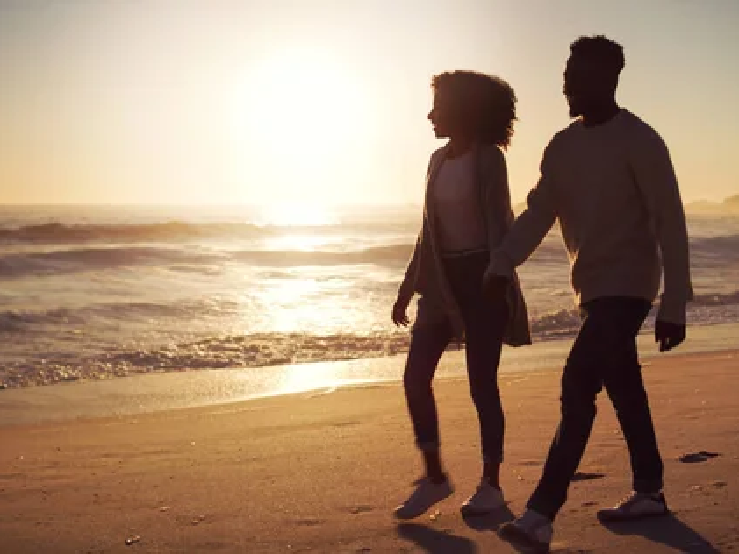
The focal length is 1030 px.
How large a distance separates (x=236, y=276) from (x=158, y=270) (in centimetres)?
195

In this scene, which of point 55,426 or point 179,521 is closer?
point 179,521

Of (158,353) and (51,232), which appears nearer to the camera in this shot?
(158,353)

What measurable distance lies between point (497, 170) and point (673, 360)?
6.52m

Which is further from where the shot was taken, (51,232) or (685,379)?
(51,232)

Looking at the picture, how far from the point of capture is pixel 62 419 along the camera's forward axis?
8113mm

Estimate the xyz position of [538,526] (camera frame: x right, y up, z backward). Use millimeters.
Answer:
(584, -867, -3564)

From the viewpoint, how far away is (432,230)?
14.2ft

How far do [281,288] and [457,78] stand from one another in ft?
60.0

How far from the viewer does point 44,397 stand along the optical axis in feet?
30.6

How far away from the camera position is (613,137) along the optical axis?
11.8ft

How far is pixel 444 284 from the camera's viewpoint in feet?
14.0

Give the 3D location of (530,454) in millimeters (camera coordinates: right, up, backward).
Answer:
(854, -942, -5435)

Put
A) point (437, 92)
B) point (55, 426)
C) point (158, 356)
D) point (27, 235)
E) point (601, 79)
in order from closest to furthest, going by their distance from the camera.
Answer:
point (601, 79)
point (437, 92)
point (55, 426)
point (158, 356)
point (27, 235)

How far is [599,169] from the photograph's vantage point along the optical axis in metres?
3.61

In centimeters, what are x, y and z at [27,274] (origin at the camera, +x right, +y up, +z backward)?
(-847, 7, -2553)

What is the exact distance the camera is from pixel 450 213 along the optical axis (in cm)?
429

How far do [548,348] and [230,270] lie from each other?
56.8 ft

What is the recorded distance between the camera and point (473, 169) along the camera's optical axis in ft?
14.0

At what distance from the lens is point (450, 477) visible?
494cm

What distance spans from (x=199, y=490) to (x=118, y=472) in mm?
796

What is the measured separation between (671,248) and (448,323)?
3.73 feet

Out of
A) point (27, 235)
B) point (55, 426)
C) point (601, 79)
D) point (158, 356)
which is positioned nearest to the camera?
point (601, 79)
